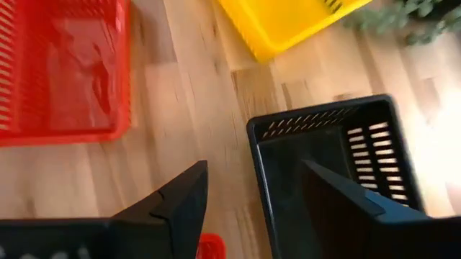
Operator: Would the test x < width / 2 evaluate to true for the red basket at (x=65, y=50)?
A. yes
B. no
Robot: A. yes
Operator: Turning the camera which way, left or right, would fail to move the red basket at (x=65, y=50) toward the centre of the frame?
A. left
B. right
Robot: B. right
